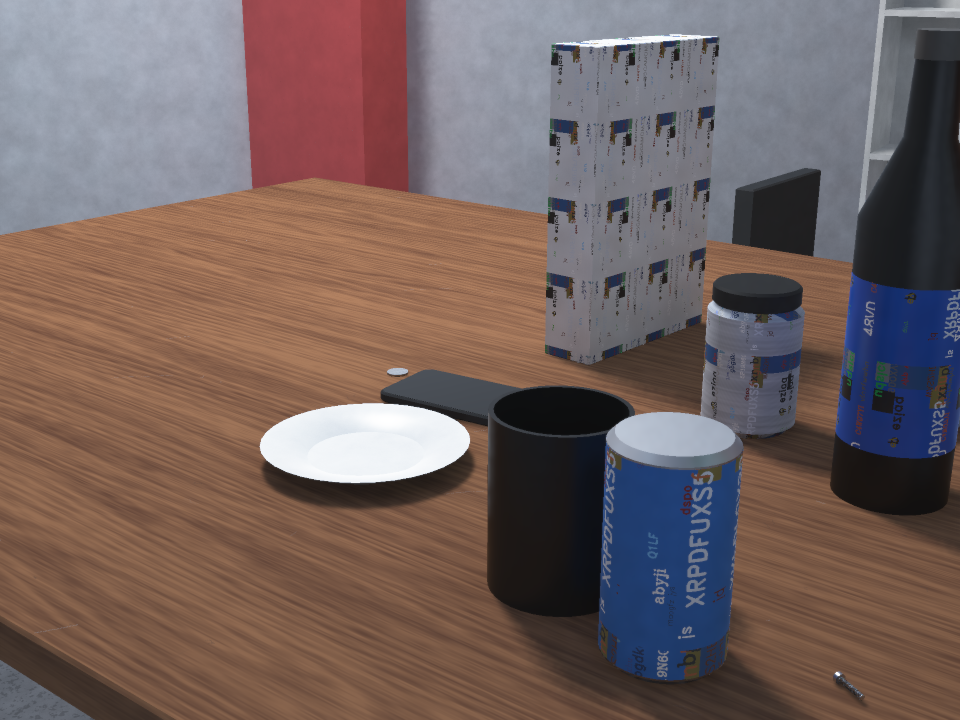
From where the picture was taken, the surface at (935, 320) is about 0.744 m away.
From where the picture was taken, the plate at (364, 443) is about 0.887 m away.
From where the picture was taken, the can at (668, 545) is about 0.574 m away.
From where the picture was taken, the box at (627, 191) is about 1.056 m away.
